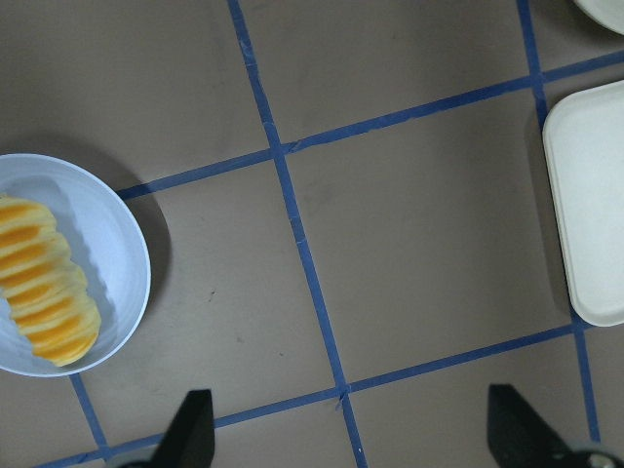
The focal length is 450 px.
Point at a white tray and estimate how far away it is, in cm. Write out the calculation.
Location: (583, 129)
Opposite edges: (583, 92), (583, 318)
Size in pixels = 318 − 92 = 226 px
Actual size ≈ 21.0 cm
Distance = focal length × actual size ÷ size in pixels = 450 × 21.0 ÷ 226 = 41.8 cm
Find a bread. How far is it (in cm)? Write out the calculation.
Location: (55, 312)
Opposite edges: (3, 195), (75, 360)
Size in pixels = √((75 − 3)² + (360 − 195)²) = 180 px
Actual size ≈ 15.5 cm
Distance = focal length × actual size ÷ size in pixels = 450 × 15.5 ÷ 180 = 38.8 cm
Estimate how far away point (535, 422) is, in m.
0.119
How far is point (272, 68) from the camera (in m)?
0.392
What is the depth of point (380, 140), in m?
0.406
